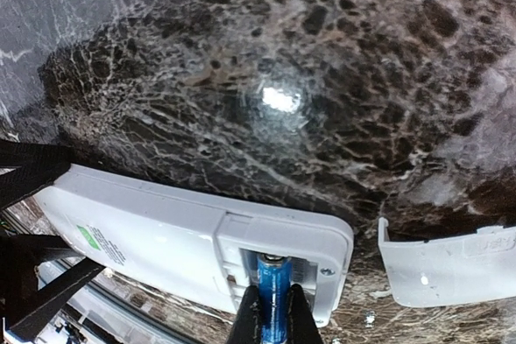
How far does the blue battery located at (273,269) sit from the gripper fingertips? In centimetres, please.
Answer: The fingertips are 2.3 cm from the blue battery located at (273,269).
